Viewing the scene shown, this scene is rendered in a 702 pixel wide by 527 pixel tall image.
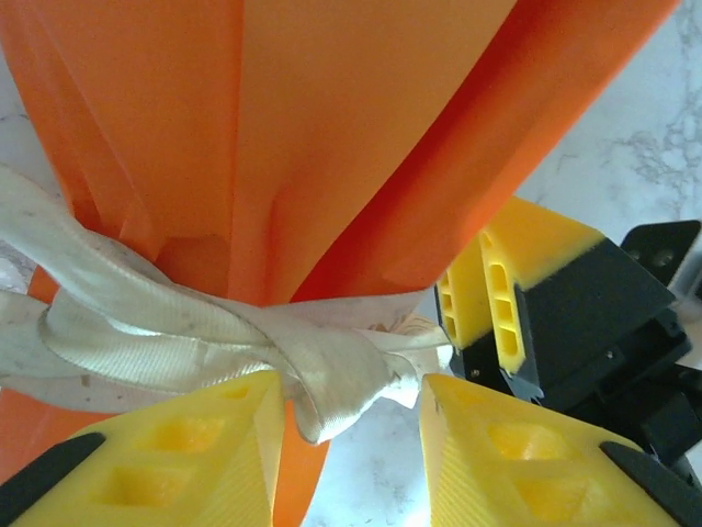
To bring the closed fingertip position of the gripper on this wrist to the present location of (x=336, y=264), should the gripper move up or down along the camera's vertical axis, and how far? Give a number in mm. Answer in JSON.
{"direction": "up", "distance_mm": 29}

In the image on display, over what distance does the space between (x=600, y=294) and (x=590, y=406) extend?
0.132 ft

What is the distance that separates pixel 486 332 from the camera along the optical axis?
0.193 m

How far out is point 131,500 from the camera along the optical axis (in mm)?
61

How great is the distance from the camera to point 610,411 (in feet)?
0.478

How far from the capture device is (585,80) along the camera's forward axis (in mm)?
96

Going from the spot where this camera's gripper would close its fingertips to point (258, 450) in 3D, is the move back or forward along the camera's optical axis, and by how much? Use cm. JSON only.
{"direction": "back", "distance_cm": 2.3}

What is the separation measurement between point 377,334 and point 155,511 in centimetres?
7.4

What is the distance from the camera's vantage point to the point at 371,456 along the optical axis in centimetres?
31.5

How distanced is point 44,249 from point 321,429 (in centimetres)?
7.1

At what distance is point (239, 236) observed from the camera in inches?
4.16

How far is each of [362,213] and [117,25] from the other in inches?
2.72

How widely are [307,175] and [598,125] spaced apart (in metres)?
0.225

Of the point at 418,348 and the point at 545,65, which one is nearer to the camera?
the point at 545,65

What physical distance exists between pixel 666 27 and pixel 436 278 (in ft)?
0.773

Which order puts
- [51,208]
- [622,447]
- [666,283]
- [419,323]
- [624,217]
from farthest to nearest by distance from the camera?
[624,217]
[666,283]
[419,323]
[51,208]
[622,447]

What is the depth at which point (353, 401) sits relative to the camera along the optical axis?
4.09 inches

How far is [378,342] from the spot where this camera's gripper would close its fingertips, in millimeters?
24

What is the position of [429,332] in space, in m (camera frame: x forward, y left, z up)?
(0.129, -0.024, -0.021)

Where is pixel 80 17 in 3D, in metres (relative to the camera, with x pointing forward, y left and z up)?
(0.083, 0.053, 0.048)

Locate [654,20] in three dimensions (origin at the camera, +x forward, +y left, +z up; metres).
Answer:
(0.090, -0.065, 0.051)

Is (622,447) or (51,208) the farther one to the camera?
(51,208)

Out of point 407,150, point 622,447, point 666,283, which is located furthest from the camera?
point 666,283

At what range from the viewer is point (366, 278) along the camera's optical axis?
12.0cm

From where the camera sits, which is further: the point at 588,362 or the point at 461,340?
the point at 461,340

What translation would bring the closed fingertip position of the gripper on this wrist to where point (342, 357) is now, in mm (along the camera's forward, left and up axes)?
(10, 3, 6)

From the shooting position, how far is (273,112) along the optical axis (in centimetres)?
9.5
